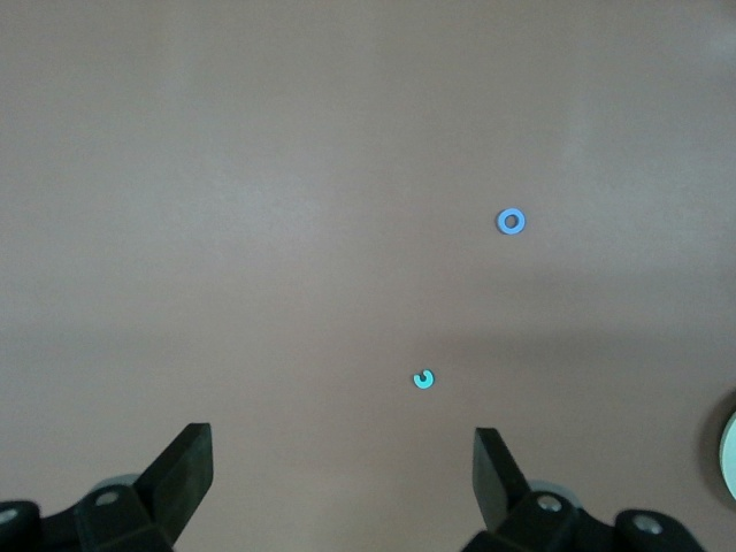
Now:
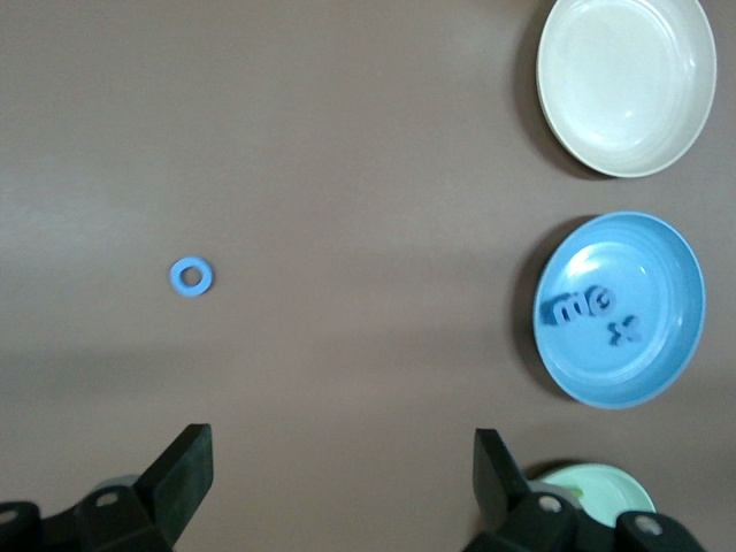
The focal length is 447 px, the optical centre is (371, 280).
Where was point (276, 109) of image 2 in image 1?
[572, 109]
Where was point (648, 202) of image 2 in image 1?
out of view
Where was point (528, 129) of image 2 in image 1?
out of view
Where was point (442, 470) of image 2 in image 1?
[680, 375]
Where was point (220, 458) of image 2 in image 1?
[520, 347]
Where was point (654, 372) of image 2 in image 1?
out of view
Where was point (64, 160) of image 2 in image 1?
[439, 148]
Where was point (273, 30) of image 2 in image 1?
[573, 55]
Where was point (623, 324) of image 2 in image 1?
out of view
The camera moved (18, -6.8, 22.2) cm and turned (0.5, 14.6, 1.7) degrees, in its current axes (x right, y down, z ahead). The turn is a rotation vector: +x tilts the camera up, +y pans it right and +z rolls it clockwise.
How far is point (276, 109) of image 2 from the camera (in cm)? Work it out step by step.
In image 1: (572, 109)
Lens distortion: small
With the camera's turn undone = (572, 109) rotated by (-0.5, -14.6, -1.7) degrees = (442, 122)
Parallax in x = 442 - 276 = 166 px
Pixels from centre = 442 - 371 = 71 px
Depth = (focal length * move right - pixels from centre * move ahead) / parallax = (447 * 18 - 71 * 22.2) / 166 = (8046 - 1576.2) / 166 = 6469.8 / 166 = 39.0 cm
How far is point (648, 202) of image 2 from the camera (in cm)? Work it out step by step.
In image 1: out of view, so can't triangulate
Depth ≈ 46.5 cm
